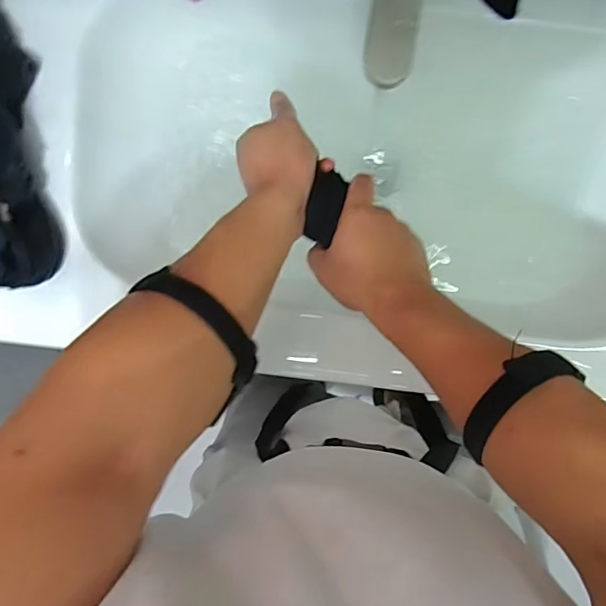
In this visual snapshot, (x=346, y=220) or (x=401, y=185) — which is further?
(x=401, y=185)

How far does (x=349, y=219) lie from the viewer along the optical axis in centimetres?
43.4

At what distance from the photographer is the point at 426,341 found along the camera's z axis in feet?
1.142

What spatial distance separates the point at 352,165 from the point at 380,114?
0.215 ft

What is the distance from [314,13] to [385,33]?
6.93 inches

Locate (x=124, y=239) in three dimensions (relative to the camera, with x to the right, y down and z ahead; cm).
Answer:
(-19.7, -6.8, 60.6)

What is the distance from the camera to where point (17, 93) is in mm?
537

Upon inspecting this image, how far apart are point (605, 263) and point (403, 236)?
0.278 m

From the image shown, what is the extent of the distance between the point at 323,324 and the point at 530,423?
0.500 meters

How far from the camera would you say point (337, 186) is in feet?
1.604

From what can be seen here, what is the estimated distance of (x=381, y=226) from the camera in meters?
0.424

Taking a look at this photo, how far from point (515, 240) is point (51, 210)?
0.507 m

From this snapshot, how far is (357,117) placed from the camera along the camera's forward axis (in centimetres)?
61.1

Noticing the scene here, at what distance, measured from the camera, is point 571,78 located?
1.775 ft

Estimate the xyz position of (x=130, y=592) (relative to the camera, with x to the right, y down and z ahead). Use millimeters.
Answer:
(-75, 128, 220)

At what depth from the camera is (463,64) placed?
569 mm

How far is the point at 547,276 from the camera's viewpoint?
57.1cm

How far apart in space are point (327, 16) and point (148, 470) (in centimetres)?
49.6

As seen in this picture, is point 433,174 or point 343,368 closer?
point 433,174

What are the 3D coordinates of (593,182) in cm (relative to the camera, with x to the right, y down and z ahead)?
(32.3, -13.1, 54.8)

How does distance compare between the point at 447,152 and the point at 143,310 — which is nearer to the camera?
the point at 143,310

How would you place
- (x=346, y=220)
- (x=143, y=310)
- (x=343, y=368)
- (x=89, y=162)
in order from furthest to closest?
(x=343, y=368) > (x=89, y=162) > (x=346, y=220) > (x=143, y=310)

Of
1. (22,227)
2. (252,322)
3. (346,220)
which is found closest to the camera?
(252,322)
